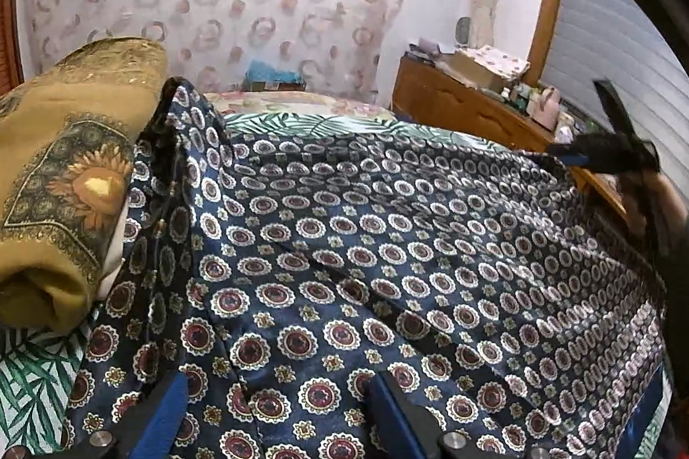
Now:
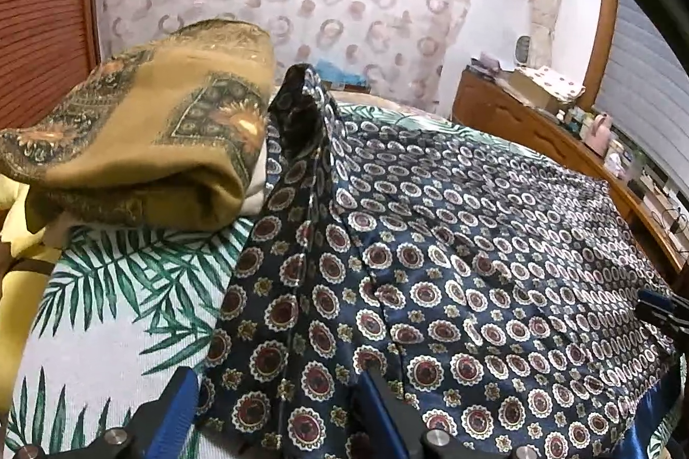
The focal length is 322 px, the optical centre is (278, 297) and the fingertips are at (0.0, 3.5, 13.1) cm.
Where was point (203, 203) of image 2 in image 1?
[47, 303]
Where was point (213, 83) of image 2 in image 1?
[65, 133]
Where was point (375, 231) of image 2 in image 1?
[248, 315]
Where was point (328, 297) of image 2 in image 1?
[185, 421]
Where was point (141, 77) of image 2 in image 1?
[1, 135]
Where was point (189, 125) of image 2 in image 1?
[23, 207]
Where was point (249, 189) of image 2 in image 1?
[105, 268]
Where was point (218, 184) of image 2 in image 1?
[51, 285]
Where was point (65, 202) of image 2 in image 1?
out of view
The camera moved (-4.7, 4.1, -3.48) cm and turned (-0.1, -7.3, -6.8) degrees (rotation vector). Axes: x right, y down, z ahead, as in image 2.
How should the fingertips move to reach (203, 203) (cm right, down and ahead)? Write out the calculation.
Same point in image 1: (47, 303)
Lens distortion: too large to triangulate
Depth by eye: about 16.4 cm
Right of the camera: about -4.0 cm
Down from the camera: about -5.0 cm
Offset = (right, down, depth) - fingertips = (-4.0, -5.0, 16.4) - (0.0, 3.5, 13.1) = (-4.0, -8.5, 3.3) cm
Between the fingers? no
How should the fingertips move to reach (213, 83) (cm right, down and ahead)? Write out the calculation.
Same point in image 1: (65, 133)
Lens distortion: too large to triangulate
Depth by eye: about 18.9 cm
Right of the camera: about -4.6 cm
Down from the camera: about -15.3 cm
Offset = (right, down, depth) - fingertips = (-4.6, -15.3, 18.9) - (0.0, 3.5, 13.1) = (-4.6, -18.8, 5.8) cm
Between the fingers? no
